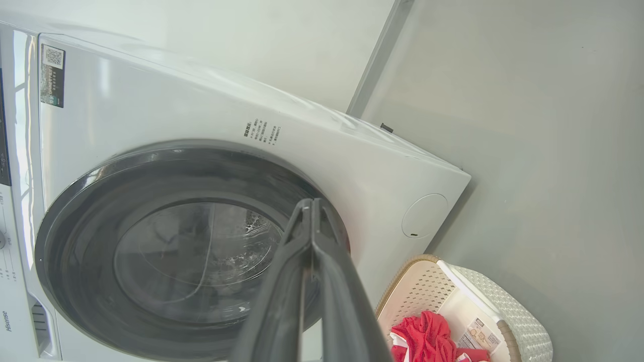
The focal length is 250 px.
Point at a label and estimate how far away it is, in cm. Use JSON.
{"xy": [52, 56], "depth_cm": 25.0}
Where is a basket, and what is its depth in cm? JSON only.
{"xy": [436, 287], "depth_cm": 48.8}
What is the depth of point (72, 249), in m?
0.331
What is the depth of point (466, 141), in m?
0.566
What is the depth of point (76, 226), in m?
0.320
